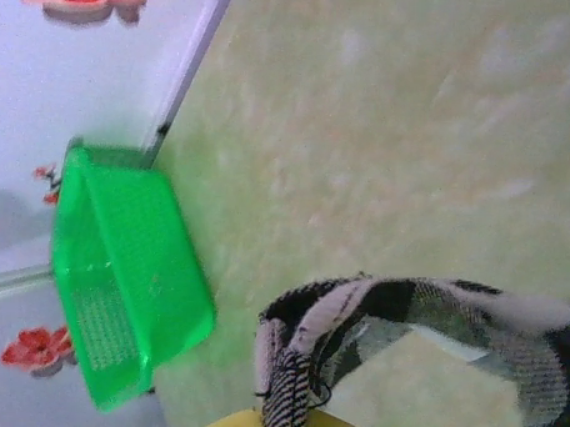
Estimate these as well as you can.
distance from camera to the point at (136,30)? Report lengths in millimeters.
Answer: 402 mm
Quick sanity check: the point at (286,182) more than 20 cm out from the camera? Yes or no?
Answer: yes
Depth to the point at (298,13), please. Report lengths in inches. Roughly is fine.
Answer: 13 in
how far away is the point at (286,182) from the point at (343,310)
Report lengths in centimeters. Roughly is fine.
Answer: 29 cm
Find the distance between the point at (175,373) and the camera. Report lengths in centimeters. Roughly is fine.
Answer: 66 cm
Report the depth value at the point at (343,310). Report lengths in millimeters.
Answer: 83 mm
